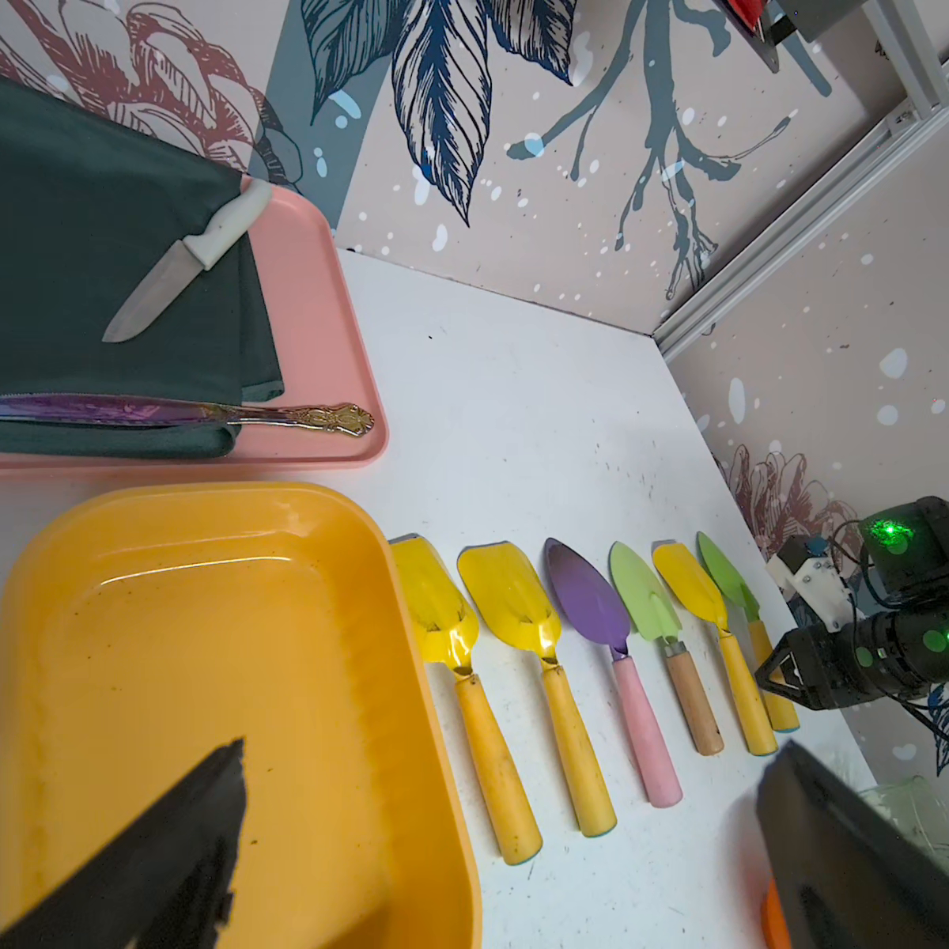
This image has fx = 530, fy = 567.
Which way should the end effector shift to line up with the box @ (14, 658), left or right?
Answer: Left
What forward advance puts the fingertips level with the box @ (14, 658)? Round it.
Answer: 8 cm
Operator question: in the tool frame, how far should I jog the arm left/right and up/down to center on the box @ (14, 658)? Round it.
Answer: Left: 18 cm, down: 6 cm
